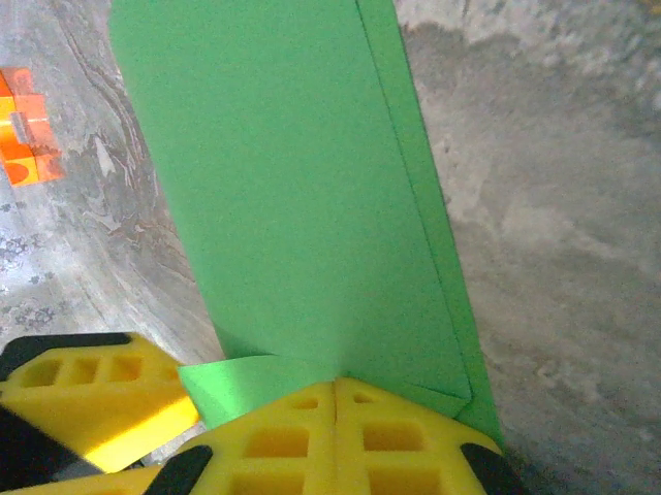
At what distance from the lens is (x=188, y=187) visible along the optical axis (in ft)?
0.392

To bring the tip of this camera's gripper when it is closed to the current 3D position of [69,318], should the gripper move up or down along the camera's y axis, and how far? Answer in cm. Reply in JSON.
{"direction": "down", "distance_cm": 5.8}

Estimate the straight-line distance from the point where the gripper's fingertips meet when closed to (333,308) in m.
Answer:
0.023

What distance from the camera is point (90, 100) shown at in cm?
16.6

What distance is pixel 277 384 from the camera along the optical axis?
0.115 m

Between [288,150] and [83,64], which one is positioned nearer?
[288,150]

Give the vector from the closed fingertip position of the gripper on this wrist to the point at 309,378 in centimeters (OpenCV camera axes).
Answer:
(-0.7, -0.2, 0.9)

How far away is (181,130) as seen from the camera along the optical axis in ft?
0.366

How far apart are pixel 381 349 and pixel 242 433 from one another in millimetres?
30

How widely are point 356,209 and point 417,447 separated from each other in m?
0.043

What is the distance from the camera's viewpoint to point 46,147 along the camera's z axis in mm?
269

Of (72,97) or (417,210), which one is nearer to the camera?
(417,210)

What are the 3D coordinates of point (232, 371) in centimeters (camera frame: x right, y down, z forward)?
(-3.0, 3.8, 12.2)

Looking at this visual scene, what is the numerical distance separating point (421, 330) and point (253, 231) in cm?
5.0

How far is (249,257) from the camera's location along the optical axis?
10.6cm

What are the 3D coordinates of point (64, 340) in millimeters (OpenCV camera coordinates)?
(-93, 32, 139)

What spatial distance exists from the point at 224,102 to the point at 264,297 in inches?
1.94

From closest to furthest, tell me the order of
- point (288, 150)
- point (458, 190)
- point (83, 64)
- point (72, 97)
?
point (458, 190) < point (288, 150) < point (83, 64) < point (72, 97)

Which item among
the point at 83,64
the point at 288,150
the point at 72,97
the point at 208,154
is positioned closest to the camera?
the point at 288,150

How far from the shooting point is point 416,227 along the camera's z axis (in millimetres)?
63

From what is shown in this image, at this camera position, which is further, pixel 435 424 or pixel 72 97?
pixel 72 97

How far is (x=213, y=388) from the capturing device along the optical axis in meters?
0.124

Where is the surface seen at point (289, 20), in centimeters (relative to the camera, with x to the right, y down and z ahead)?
(-0.7, -3.9, 6.9)

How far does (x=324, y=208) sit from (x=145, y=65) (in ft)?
0.261

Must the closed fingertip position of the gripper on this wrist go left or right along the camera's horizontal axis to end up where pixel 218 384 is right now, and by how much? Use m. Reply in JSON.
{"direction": "left", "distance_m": 0.036}

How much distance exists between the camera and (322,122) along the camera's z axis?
0.071 m
